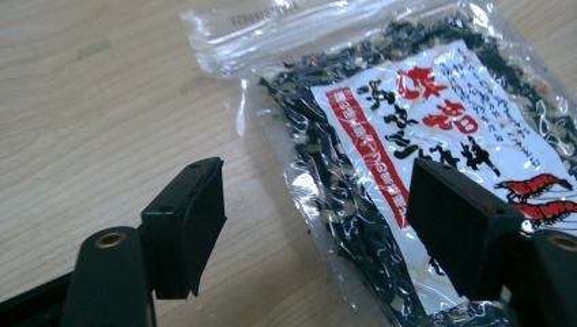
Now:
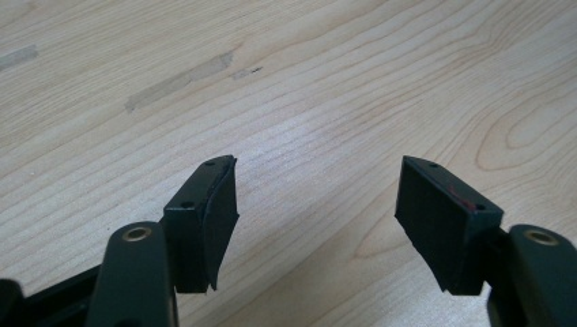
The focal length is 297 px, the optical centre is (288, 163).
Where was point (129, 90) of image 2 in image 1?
[166, 63]
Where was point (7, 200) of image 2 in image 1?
[66, 152]
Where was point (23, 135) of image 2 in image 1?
[77, 99]
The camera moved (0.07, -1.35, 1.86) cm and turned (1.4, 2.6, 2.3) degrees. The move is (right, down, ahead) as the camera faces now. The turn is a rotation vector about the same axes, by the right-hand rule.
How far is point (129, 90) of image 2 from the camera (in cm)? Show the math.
Same point in image 1: (166, 63)
Lens distortion: small
With the camera's turn undone = (166, 63) rotated by (-1.4, -2.6, -2.3) degrees = (147, 74)
Shift in x = 147 - 129 = 18 px
Pixels from centre = 147 - 288 = -141 px
Depth = (focal length * move right - pixels from centre * move ahead) / shift = (297 * 0.07 - (-141) * 1.86) / 18 = (20.79 - (-262.26)) / 18 = 283.05 / 18 = 15.7 cm
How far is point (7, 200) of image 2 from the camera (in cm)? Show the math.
Same point in image 1: (66, 152)
Lens distortion: small
With the camera's turn undone = (66, 152) rotated by (-1.4, -2.6, -2.3) degrees = (44, 169)
Shift in x = 44 - 7 = 37 px
Pixels from centre = 44 - 288 = -244 px
Depth = (focal length * move right - pixels from centre * move ahead) / shift = (297 * 0.07 - (-244) * 1.86) / 37 = (20.79 - (-453.84)) / 37 = 474.63 / 37 = 12.8 cm
